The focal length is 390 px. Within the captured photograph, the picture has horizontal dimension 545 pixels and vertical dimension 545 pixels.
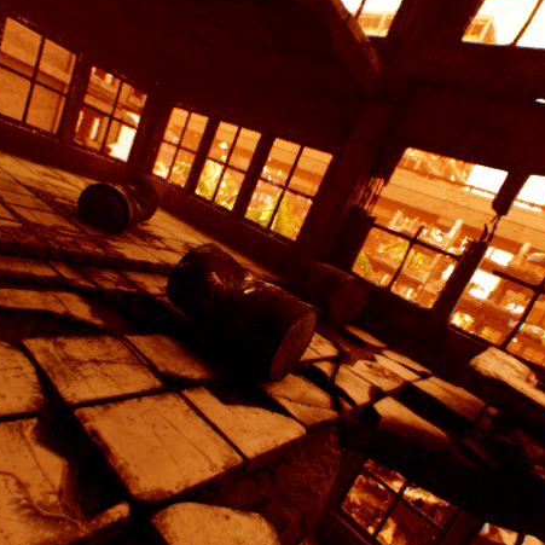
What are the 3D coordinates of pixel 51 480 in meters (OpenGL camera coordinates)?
(-0.69, -0.65, -1.12)

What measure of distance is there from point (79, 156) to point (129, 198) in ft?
13.9

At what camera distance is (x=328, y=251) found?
5.59m

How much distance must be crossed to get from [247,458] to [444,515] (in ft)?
62.2

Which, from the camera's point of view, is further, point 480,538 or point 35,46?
point 35,46

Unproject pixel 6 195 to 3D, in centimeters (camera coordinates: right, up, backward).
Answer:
(-263, 75, -375)

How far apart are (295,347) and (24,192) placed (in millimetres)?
3573

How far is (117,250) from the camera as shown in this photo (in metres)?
3.51

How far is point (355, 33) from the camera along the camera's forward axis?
4417 mm

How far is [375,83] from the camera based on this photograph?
5067mm

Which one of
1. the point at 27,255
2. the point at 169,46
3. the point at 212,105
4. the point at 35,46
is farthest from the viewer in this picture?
the point at 35,46

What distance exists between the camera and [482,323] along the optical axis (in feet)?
97.3

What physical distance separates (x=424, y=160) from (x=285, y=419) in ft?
202

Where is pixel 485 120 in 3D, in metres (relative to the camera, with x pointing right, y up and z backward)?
(2.43, 1.73, -4.74)

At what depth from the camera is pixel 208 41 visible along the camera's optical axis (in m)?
5.72

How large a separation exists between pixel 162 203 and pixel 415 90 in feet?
16.2

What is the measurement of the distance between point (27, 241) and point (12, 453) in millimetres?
2040

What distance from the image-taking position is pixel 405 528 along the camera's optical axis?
16.4 metres

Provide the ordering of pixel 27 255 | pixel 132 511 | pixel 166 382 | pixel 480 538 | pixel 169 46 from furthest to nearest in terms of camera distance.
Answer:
pixel 480 538 > pixel 169 46 > pixel 27 255 > pixel 166 382 > pixel 132 511

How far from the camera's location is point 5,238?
262cm

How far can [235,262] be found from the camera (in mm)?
2717

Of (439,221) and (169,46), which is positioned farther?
(439,221)

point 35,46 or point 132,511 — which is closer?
point 132,511
